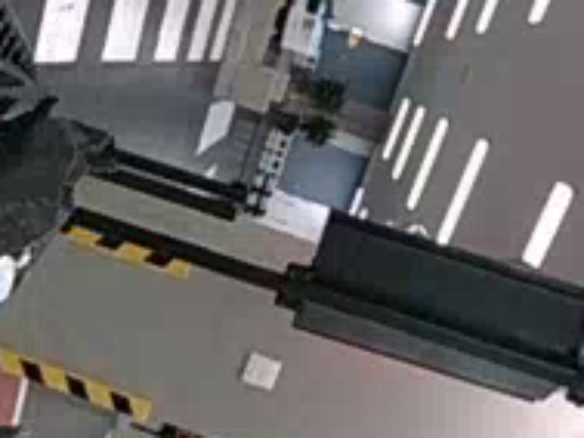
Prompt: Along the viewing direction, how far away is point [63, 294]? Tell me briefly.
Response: The camera is separated from point [63, 294] by 236.6 cm.

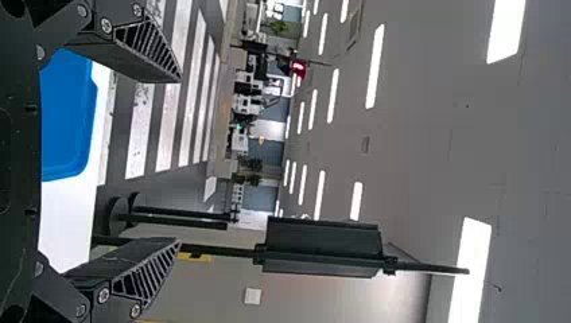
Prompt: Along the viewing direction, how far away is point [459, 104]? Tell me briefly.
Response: The camera is separated from point [459, 104] by 246.4 cm.

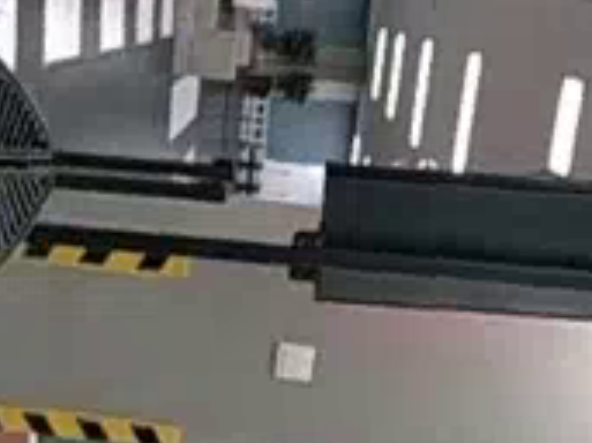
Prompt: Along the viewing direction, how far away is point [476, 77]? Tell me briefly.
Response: The camera is separated from point [476, 77] by 610.5 cm.

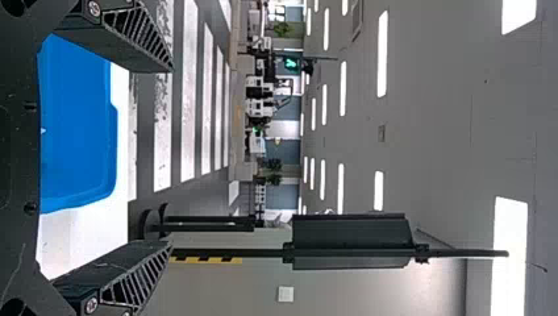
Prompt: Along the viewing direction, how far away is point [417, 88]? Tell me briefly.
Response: The camera is separated from point [417, 88] by 327.1 cm.

